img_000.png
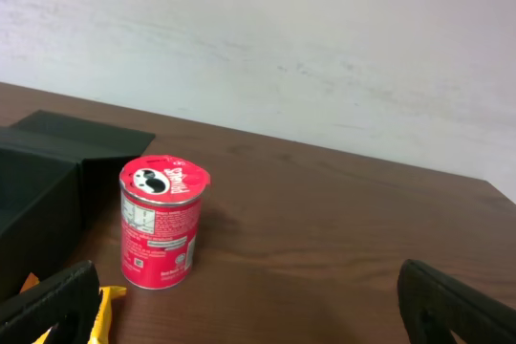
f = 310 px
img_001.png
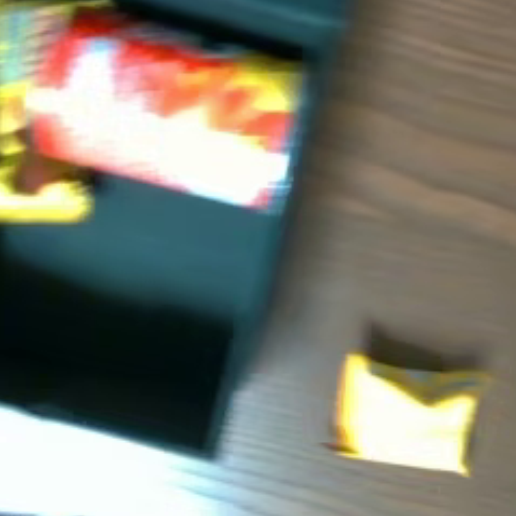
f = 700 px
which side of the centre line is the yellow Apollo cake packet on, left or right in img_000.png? left
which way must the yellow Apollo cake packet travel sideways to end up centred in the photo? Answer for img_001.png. left
